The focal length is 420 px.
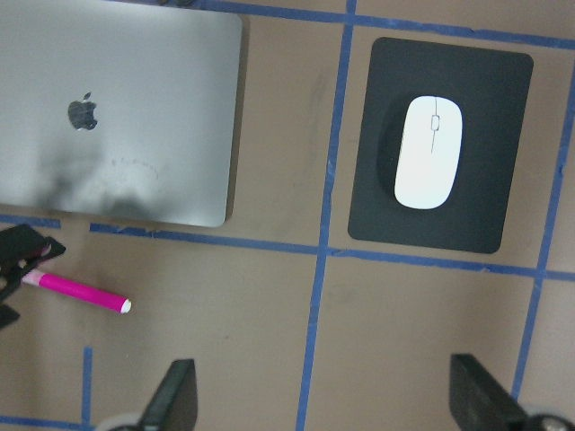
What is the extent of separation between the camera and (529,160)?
43.7 centimetres

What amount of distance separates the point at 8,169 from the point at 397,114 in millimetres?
404

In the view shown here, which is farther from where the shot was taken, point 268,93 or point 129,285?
point 129,285

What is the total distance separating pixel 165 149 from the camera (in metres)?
0.427

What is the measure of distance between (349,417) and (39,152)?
443mm

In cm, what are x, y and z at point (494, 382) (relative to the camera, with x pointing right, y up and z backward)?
(6.0, -4.9, -12.2)

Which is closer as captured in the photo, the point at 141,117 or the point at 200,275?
the point at 141,117

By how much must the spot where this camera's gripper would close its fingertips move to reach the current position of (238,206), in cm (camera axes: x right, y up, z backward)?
(-6.6, 6.7, -28.3)

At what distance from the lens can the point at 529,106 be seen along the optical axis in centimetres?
42.8

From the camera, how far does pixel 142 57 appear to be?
1.356ft

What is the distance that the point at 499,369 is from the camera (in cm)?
47.1

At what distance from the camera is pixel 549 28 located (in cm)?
41.6

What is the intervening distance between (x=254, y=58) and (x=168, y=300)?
0.272 metres

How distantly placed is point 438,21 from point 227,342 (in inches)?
15.84

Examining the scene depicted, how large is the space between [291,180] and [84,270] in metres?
0.245

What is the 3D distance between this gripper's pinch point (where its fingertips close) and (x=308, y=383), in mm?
340

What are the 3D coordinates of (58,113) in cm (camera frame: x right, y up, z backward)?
(-23.2, 10.3, -42.0)

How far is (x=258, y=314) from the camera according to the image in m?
0.461

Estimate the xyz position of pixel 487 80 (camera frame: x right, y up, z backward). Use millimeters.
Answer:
(201, 138, -424)

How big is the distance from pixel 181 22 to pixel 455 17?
271 millimetres

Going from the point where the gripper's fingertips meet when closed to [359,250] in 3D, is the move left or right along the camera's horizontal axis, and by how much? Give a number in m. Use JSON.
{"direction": "right", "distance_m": 0.064}

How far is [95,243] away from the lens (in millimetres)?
450

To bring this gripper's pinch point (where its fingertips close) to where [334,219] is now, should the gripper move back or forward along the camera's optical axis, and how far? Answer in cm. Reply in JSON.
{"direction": "forward", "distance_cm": 28.5}

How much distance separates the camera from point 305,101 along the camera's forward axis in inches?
16.81

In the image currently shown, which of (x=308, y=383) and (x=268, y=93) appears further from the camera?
(x=308, y=383)
